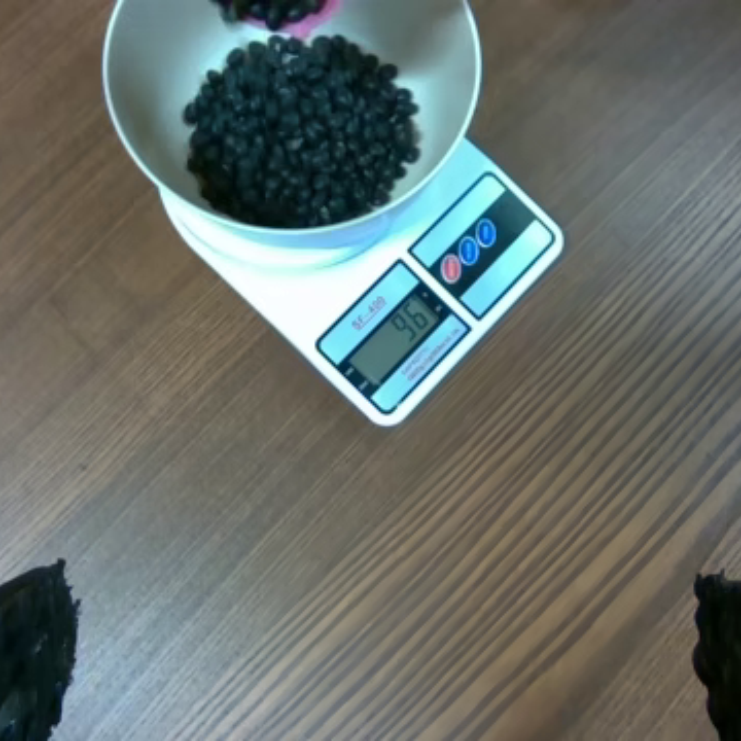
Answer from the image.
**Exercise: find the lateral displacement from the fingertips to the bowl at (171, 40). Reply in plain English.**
Roughly 11.1 cm to the left.

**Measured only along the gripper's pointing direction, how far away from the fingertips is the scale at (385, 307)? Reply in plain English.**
About 26.8 cm along the axis.

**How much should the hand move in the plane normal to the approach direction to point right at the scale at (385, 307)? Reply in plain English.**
Move the gripper 0.7 cm to the left and 5.6 cm down.

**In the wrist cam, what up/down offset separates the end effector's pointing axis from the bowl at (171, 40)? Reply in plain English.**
Around 7.5 cm up, I think.

